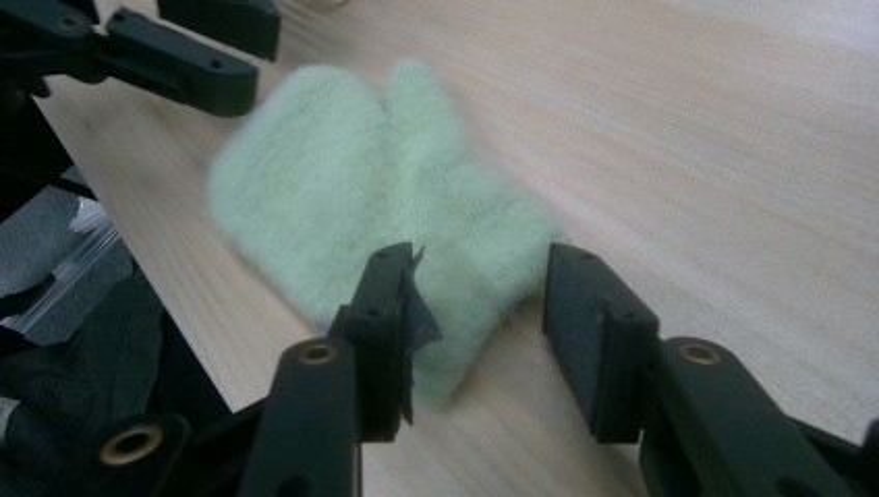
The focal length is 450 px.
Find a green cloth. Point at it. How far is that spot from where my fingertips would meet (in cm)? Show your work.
Where the fingertips would meet: pixel (474, 283), depth ≈ 11.2 cm
Green cloth: pixel (349, 174), depth ≈ 11.9 cm
Forward = object depth − fingertip depth = 11.9 − 11.2 = 0.7 cm
Right of the fingertips ≈ -3.2 cm
Down from the fingertips ≈ -2.8 cm
Distance = √(forward² + right² + down²) = √(0.7² + (-3.2)² + (-2.8)²) = 4.3 cm
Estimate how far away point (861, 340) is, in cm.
9.6
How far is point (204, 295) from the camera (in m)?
0.162
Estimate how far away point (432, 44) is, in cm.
17.8
